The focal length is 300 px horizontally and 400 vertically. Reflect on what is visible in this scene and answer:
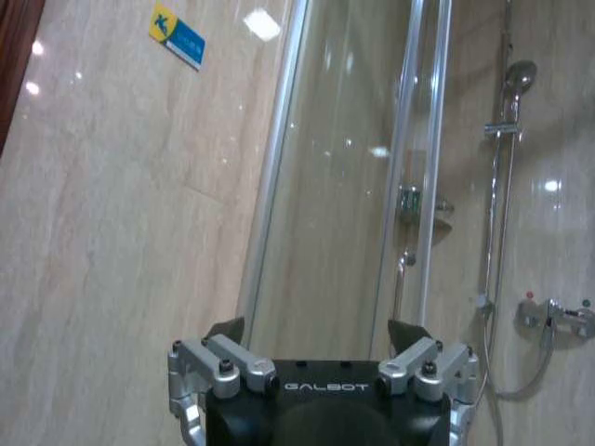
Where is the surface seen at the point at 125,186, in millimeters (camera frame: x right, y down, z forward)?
(-370, -56, 611)

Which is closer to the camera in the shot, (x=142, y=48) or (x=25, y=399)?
(x=25, y=399)

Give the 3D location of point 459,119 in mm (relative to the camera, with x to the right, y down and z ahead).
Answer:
(703, -355, 1388)

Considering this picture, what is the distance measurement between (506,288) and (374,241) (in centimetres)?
83.6

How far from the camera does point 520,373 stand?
41.50 inches

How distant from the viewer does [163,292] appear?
664 mm

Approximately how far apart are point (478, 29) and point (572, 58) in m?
0.389

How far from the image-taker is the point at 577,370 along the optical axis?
96.5 centimetres

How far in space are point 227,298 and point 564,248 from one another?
113.3cm

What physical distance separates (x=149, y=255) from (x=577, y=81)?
146.9 centimetres

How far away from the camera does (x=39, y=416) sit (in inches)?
20.58

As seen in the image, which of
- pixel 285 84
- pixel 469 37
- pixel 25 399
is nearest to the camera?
pixel 25 399

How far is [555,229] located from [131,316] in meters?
1.333

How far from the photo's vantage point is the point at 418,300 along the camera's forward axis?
54.1 centimetres

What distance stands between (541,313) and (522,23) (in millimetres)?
891

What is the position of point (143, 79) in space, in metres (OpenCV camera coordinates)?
(-0.345, -0.227, 0.634)

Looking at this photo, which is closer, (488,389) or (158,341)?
(158,341)

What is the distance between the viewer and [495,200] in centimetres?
121.3

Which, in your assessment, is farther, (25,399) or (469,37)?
(469,37)

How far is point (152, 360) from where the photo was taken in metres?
0.648

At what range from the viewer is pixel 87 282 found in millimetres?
568

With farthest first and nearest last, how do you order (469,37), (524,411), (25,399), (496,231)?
(469,37) → (496,231) → (524,411) → (25,399)

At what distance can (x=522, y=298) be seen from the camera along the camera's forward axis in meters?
1.099
